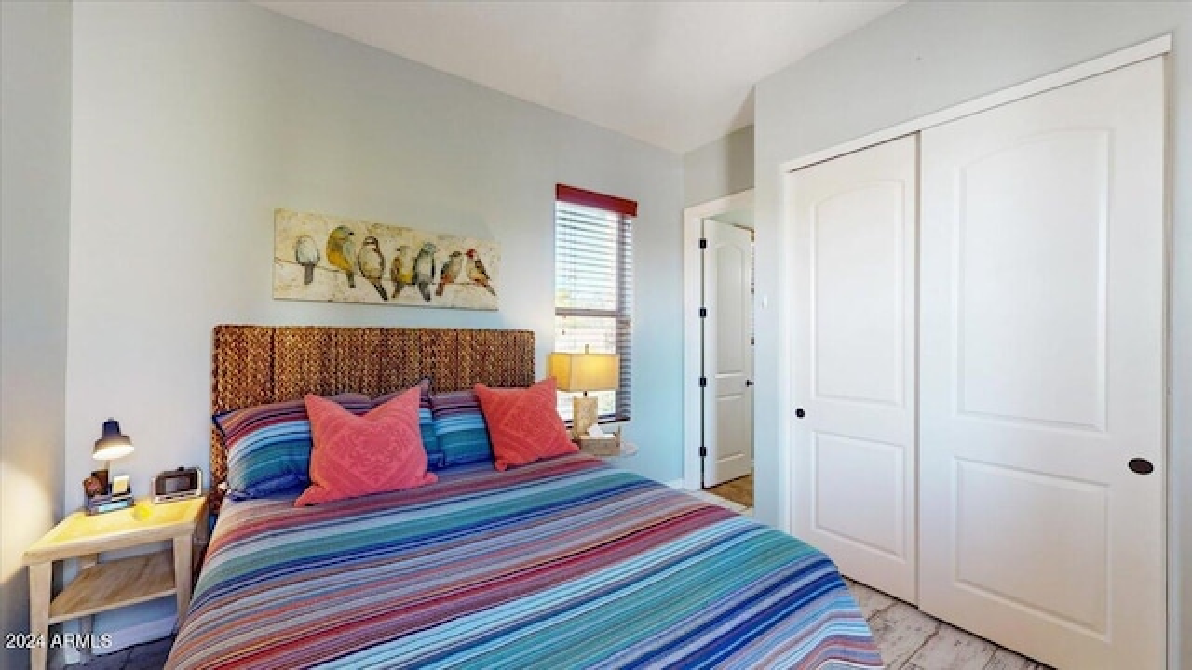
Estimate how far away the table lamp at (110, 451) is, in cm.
173.7
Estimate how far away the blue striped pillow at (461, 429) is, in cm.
219.1
